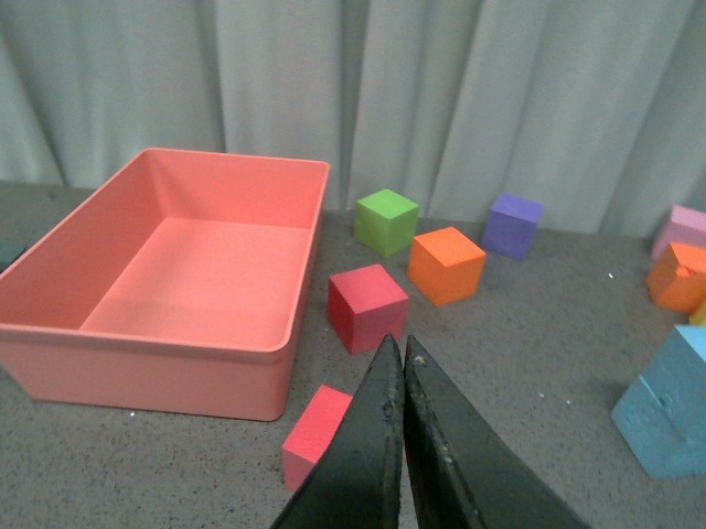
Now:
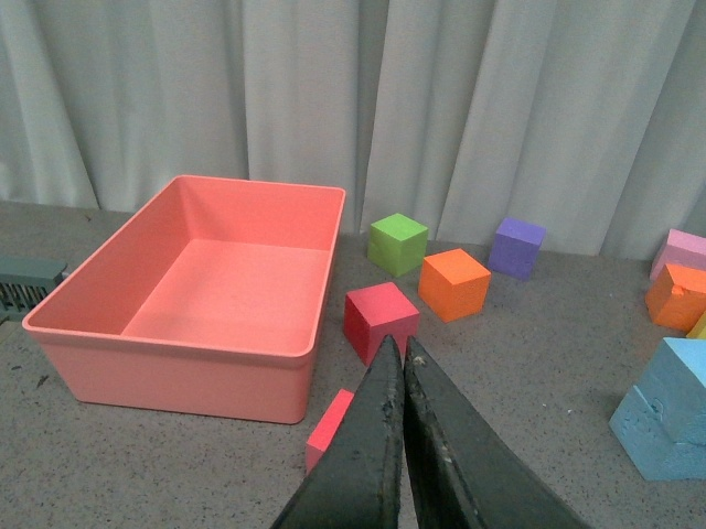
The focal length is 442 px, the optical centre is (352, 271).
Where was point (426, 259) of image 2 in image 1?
[416, 239]
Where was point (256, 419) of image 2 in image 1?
[230, 416]
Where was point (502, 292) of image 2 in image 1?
[496, 273]
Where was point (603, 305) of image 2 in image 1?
[603, 287]
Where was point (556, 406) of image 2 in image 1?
[554, 396]
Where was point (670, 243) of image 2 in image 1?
[673, 220]
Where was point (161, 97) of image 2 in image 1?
[126, 61]
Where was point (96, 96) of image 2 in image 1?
[53, 59]
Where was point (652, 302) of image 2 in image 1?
[654, 283]
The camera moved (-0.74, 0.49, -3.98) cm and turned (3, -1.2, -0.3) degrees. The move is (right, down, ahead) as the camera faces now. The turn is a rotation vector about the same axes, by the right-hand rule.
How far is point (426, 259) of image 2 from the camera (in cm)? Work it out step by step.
Same point in image 1: (416, 239)
Lens distortion: small
With the camera's turn undone = (416, 239) rotated by (-3, 1.2, 0.3) degrees = (425, 262)
Disparity in y = 262 - 259 = 3 px, too small to triangulate
Depth ≈ 55.1 cm
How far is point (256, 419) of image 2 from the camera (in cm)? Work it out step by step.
Same point in image 1: (230, 416)
Lens distortion: small
With the camera's turn undone = (230, 416) rotated by (-3, 1.2, 0.3) degrees = (237, 441)
Disparity in y = 441 - 419 = 22 px
Pixels from centre = 441 - 271 = 170 px
Depth = (focal length · move down - pixels from centre · move ahead) / disparity = (442 · 0.49 - 170 · (-3.98)) / 22 = (216.58 - (-676.6)) / 22 = 893.18 / 22 = 40.6 cm
